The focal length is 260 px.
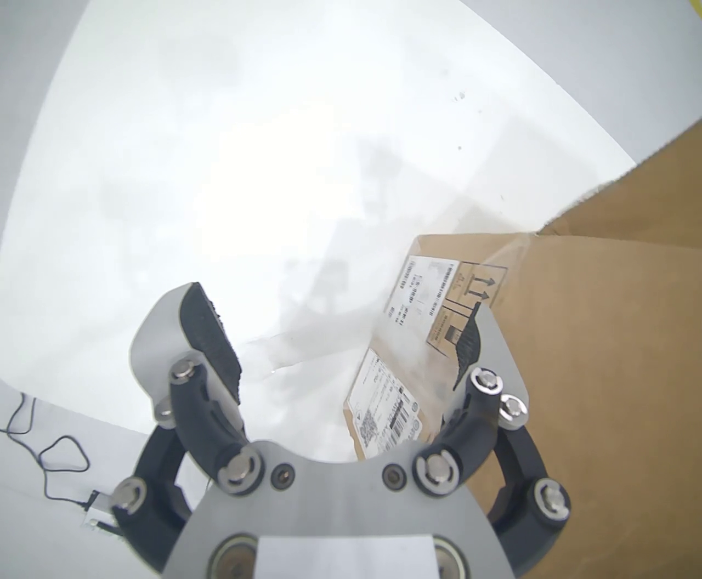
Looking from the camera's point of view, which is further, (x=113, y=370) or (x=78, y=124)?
(x=113, y=370)

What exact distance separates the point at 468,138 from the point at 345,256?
19.6 cm

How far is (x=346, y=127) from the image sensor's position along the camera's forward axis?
0.872 feet

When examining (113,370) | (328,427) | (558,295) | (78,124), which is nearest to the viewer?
(558,295)

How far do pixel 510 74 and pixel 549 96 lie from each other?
6.3 centimetres

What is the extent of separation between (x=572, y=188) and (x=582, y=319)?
321 millimetres

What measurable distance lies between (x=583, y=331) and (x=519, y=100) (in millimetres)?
317

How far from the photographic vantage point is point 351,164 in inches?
10.82

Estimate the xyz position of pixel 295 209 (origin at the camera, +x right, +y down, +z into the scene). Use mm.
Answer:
(-47, -86, 274)

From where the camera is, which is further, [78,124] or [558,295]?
[78,124]

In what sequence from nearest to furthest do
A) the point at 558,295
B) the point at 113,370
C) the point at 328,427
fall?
the point at 558,295 < the point at 113,370 < the point at 328,427

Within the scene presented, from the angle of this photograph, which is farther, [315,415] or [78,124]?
[315,415]

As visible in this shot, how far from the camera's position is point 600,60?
0.999ft

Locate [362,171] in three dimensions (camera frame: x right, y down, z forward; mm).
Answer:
(23, -128, 279)

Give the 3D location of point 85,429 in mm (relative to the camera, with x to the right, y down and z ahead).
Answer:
(-897, 483, 847)

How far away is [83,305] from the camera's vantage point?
0.829ft

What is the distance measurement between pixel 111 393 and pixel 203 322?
28.4cm

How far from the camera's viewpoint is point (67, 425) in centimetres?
83.1

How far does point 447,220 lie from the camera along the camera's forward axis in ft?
1.01

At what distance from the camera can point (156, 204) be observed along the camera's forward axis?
0.812 ft

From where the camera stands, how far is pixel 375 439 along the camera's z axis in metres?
0.25

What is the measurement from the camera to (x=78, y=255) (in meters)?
0.24

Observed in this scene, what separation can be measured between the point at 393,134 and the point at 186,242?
243 mm
